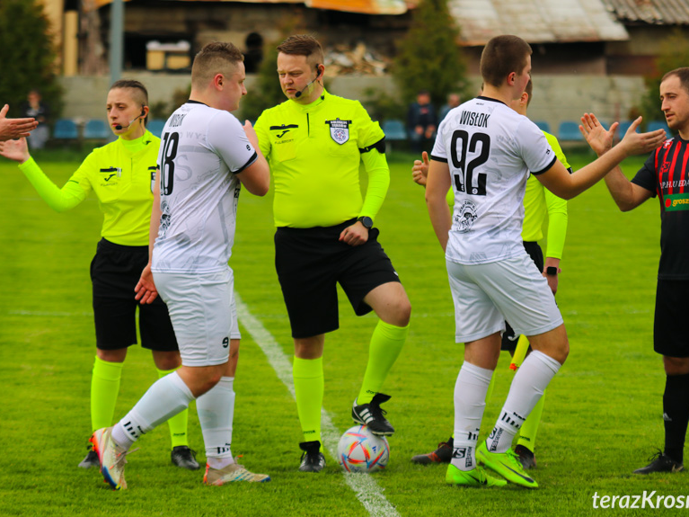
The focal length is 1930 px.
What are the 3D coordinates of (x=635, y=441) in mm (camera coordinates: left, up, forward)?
(-1783, -1123, 11827)

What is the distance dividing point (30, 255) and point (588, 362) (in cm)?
1284

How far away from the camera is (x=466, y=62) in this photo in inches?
2380

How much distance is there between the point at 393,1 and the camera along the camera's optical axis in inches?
2508

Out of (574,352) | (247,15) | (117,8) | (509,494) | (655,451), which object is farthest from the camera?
(247,15)

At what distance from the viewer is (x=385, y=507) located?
9.24 m

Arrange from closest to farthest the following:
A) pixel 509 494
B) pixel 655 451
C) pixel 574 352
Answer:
pixel 509 494 → pixel 655 451 → pixel 574 352

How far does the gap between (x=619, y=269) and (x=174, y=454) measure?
15.6 meters

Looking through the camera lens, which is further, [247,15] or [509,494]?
[247,15]

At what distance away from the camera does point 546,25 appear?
215 ft

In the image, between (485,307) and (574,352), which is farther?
(574,352)

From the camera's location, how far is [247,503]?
9.36m

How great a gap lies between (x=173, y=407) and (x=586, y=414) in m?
4.55

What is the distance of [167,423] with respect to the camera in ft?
42.7

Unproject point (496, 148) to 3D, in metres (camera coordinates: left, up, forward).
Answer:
(-0.74, 0.53, 9.43)

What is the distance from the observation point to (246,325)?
64.1ft

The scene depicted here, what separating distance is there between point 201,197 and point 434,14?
49.2 metres

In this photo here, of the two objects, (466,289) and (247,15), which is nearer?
(466,289)

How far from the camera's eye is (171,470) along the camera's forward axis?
10.7 m

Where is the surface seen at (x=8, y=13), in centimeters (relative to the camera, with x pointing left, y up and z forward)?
(957, 696, 5508)

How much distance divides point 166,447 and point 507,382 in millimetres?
4068

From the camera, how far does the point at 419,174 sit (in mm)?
11279

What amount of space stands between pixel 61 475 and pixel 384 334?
6.30ft
